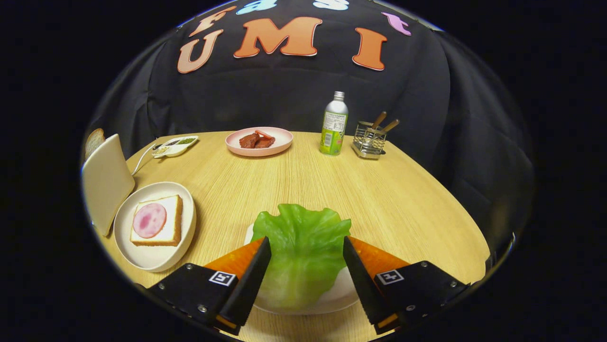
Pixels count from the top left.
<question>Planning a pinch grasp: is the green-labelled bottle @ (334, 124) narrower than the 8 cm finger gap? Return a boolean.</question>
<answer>true</answer>
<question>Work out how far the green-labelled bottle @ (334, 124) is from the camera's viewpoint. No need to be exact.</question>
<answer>about 37 cm</answer>
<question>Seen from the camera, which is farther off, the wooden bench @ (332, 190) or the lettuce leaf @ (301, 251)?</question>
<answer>the wooden bench</answer>
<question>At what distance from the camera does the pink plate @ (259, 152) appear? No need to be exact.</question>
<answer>about 37 cm</answer>
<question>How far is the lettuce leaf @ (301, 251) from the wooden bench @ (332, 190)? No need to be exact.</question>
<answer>about 17 cm</answer>
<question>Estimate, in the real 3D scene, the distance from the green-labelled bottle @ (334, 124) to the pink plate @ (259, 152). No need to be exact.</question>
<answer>about 20 cm</answer>
